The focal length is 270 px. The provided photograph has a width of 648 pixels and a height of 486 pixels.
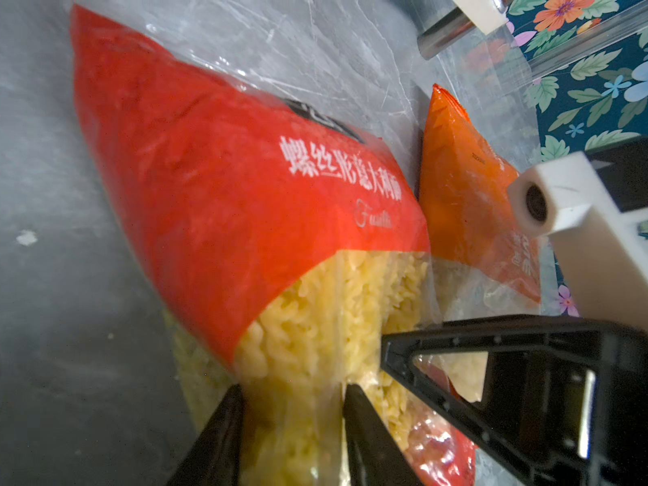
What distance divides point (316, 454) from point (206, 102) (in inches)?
4.05

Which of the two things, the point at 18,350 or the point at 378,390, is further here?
the point at 378,390

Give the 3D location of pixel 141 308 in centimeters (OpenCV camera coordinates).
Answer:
(-7.1, 2.4, 9.8)

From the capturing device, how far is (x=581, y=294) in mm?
148

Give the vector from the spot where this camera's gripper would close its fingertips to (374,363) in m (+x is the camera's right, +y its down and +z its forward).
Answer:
(0.033, 0.000, 0.033)

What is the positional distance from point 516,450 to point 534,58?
33.18 inches

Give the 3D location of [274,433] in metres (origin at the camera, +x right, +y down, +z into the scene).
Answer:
(-0.014, 0.050, 0.074)

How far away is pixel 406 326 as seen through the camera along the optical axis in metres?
0.14

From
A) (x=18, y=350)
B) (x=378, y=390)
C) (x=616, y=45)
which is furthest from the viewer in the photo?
(x=616, y=45)

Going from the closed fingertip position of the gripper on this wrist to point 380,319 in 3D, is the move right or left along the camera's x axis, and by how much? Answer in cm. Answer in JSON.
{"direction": "right", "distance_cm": 3.6}

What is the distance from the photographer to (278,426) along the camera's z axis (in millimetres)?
74

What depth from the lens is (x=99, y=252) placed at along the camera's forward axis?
0.09 m

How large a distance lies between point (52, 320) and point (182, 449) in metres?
0.07

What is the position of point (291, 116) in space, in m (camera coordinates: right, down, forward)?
(-0.013, -0.043, 0.099)

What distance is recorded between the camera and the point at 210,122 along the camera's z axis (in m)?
0.08

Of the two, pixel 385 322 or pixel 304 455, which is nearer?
pixel 304 455

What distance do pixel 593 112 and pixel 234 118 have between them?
826 mm

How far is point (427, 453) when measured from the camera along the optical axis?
15.3 cm

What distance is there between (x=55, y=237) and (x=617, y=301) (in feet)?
0.74

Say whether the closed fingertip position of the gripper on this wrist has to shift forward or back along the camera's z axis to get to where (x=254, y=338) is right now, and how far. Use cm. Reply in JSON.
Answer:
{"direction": "back", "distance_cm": 1.9}

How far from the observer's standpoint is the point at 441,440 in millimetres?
160

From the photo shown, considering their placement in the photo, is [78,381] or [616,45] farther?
[616,45]

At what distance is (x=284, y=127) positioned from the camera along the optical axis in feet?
0.31

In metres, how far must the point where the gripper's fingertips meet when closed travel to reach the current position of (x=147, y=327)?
0.06

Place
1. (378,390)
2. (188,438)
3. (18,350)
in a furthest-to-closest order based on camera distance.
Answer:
(378,390) → (188,438) → (18,350)

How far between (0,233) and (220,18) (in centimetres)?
13.2

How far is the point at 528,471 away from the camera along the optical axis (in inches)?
4.81
